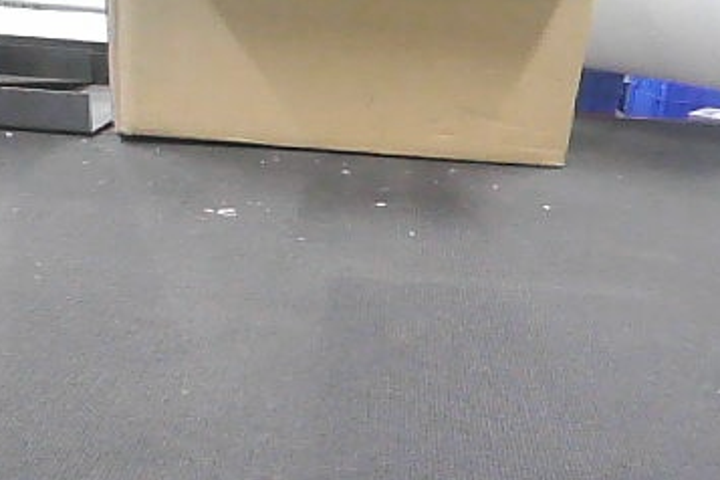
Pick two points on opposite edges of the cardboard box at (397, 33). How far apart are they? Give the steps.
Real span ≈ 43.4 cm
Opposite edges: (111, 33), (587, 33)
Apparent span = 587 - 111 = 476 px
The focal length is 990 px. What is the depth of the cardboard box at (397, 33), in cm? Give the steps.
Depth = focal length * real span / apparent span = 990 * 43.4 / 476 = 90.3 cm
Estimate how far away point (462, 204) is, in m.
0.811
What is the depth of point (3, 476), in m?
0.383
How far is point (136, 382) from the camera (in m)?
0.468
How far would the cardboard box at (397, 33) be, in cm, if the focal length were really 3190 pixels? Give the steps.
Depth = focal length * real span / apparent span = 3190 * 43.4 / 476 = 290.9 cm
